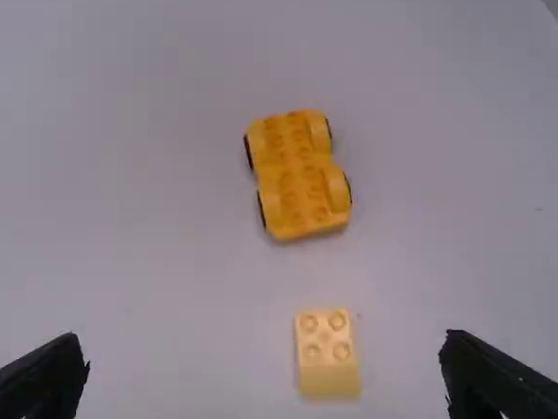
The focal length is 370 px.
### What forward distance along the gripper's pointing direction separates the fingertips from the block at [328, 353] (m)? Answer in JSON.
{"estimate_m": 0.083}

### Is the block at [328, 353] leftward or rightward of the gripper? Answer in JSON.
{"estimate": "right"}

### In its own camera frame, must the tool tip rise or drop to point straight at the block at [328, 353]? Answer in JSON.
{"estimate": "down"}

